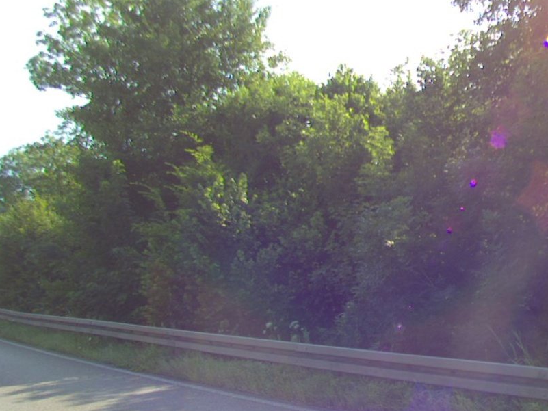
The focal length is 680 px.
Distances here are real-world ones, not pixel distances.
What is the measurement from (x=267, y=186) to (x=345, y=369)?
11.6 metres

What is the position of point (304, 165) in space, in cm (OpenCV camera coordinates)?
(82, -98, 1794)

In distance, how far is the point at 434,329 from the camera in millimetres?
8798

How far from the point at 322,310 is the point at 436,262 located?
3802mm

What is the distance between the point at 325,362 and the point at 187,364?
10.8ft

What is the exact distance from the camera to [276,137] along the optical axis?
2022cm

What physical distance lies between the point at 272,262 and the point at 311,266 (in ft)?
2.62

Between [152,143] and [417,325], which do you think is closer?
[417,325]

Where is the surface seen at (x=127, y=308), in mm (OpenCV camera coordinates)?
(-3851, 2742, 19368)

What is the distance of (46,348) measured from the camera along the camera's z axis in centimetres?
1676

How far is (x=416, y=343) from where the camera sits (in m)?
9.27

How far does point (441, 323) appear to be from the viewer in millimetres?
8969

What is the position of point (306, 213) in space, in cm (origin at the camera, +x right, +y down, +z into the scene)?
(75, 18, 1579)

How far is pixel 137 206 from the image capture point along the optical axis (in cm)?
2296

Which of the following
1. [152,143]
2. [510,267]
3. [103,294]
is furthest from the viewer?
[152,143]

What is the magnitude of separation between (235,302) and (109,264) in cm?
911

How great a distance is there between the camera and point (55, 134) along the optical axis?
64.5 m

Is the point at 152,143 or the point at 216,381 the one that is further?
the point at 152,143

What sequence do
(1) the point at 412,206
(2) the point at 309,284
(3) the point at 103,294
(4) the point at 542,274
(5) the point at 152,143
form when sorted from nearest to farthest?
1. (4) the point at 542,274
2. (1) the point at 412,206
3. (2) the point at 309,284
4. (3) the point at 103,294
5. (5) the point at 152,143

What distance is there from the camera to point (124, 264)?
20.5m

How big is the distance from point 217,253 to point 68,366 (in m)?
3.58

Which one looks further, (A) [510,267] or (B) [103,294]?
(B) [103,294]

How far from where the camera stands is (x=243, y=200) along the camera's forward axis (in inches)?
616
